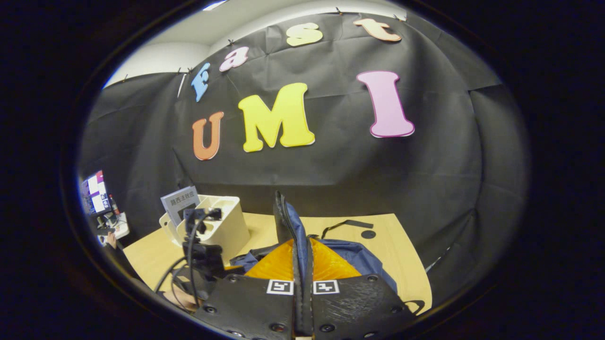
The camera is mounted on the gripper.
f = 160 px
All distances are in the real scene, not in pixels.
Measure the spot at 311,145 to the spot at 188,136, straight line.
Roughly 0.876 metres.
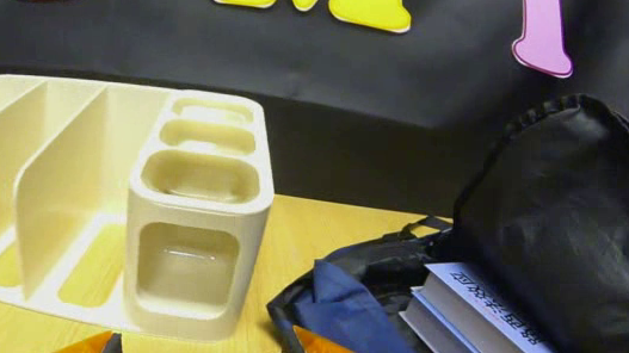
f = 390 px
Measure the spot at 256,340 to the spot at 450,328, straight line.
Roughly 0.166 metres.
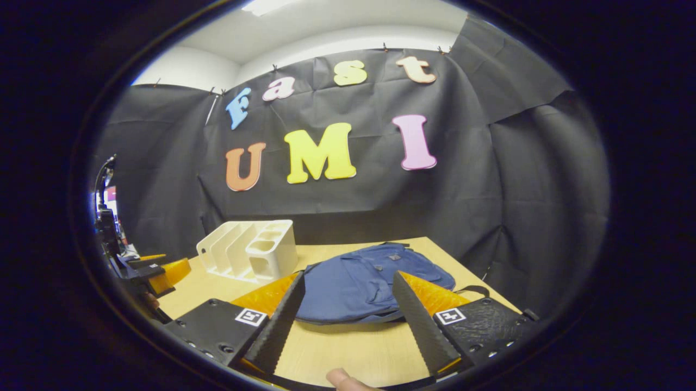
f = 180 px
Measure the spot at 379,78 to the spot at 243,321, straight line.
Roughly 1.134 metres.
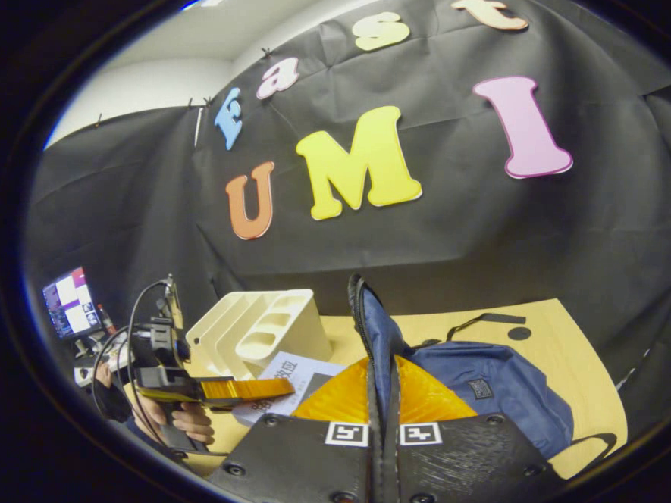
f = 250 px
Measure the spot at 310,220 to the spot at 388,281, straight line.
Roughly 0.320 metres.
